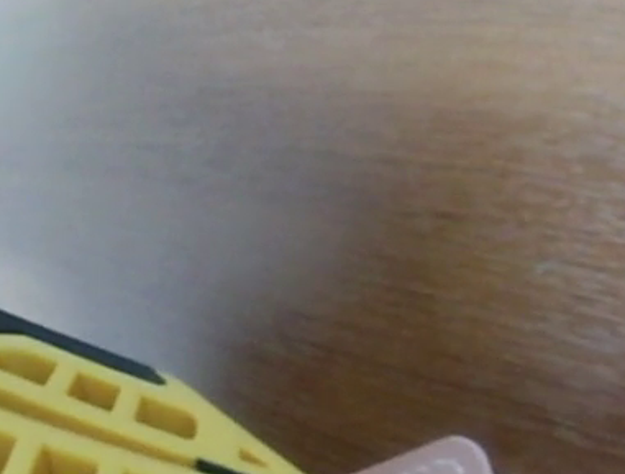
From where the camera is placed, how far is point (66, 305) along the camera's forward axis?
0.559 ft

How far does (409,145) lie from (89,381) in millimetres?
61

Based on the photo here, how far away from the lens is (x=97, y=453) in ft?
0.25

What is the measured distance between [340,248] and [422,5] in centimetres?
4.4

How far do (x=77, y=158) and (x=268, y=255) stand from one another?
0.248 ft

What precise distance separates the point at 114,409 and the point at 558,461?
2.54 inches

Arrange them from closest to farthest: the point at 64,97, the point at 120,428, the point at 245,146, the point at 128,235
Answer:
1. the point at 120,428
2. the point at 245,146
3. the point at 128,235
4. the point at 64,97

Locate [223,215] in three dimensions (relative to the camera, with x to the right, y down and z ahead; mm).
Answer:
(-17, -4, 136)

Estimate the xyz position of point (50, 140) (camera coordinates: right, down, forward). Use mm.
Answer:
(-75, -29, 186)

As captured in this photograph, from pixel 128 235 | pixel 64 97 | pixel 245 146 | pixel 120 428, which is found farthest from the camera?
pixel 64 97

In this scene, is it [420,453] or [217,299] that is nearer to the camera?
[420,453]

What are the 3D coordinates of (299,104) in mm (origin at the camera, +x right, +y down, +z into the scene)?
(-3, -24, 127)

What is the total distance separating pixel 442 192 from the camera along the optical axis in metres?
0.11

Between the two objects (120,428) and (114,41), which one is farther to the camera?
(114,41)

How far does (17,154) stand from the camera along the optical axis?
0.655ft

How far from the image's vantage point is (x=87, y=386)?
3.75 inches

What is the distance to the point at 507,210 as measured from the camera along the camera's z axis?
0.10 m

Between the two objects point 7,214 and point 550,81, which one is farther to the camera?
point 7,214

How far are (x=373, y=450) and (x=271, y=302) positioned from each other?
33 millimetres

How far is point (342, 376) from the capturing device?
4.51 inches

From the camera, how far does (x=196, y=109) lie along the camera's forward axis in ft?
0.48

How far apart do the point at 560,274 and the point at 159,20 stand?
0.11 metres

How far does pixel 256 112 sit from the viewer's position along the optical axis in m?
0.13
